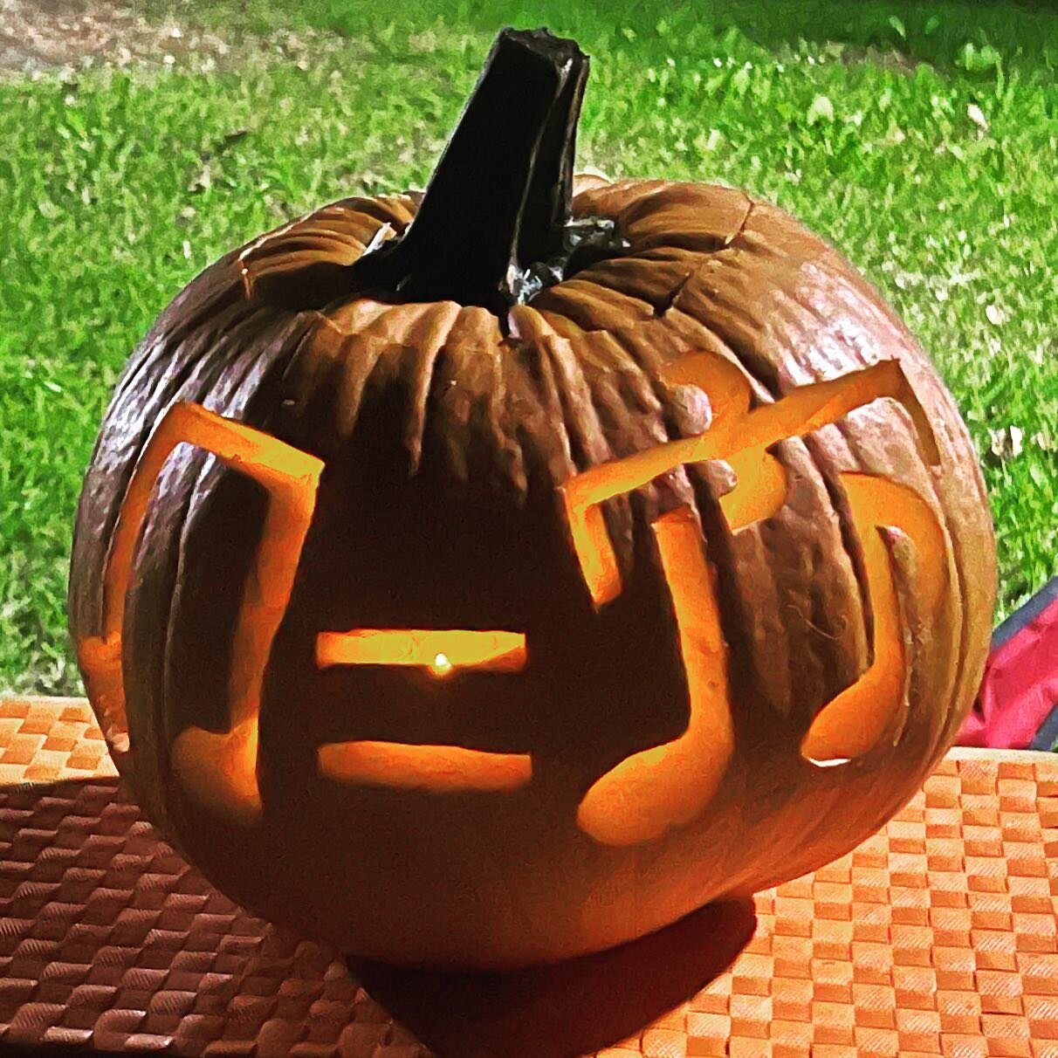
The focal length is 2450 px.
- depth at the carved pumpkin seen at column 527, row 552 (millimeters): 674
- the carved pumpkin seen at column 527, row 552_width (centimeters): 26.1
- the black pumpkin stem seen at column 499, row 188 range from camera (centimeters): 72.0
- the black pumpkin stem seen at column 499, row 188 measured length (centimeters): 8.4
